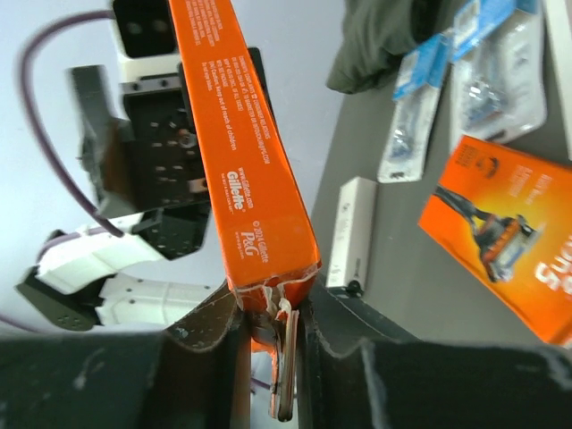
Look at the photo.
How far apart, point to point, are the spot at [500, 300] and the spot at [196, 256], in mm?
Roughly 676 millimeters

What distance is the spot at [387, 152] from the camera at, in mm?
Roughly 512 millimeters

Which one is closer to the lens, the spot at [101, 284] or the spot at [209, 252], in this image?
The spot at [101, 284]

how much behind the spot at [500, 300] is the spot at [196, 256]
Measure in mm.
Roughly 555 millimeters

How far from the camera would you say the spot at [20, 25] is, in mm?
Roughly 711 millimeters

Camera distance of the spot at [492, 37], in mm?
Roughly 358 millimeters

